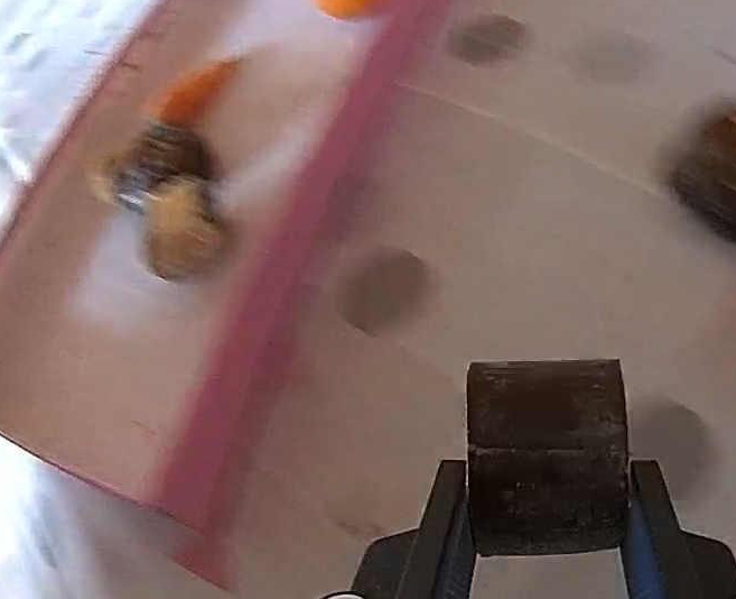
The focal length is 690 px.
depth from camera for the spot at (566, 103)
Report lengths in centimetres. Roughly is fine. roughly 24 centimetres
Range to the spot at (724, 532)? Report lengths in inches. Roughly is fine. roughly 6 inches
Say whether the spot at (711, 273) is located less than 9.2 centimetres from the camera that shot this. no
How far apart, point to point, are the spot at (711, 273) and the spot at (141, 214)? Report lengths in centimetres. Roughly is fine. roughly 25 centimetres
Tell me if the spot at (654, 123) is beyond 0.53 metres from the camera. no
